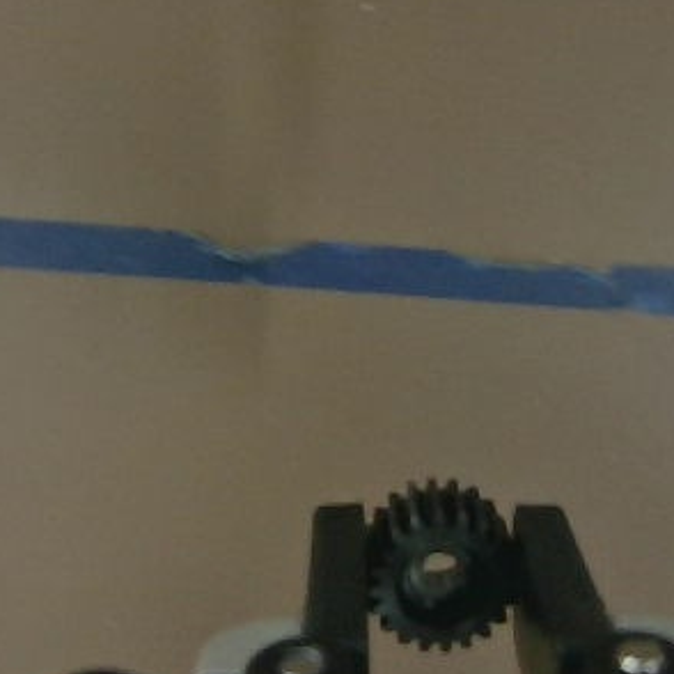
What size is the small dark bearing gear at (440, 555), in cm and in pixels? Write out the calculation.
Actual size ≈ 2.1 cm
Endpoints: (440, 487), (440, 647)
Size in the image = 647 - 487 = 160 px
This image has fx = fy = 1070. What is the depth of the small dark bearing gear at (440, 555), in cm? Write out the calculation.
Distance = focal length · actual size / size in the image = 1070 · 2.1 / 160 = 14.0 cm
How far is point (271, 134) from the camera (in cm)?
20.7
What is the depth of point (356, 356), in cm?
21.6
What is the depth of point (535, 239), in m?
0.212
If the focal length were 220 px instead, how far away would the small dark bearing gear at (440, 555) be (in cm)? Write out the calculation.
Distance = focal length · actual size / size in the image = 220 · 2.1 / 160 = 2.9 cm
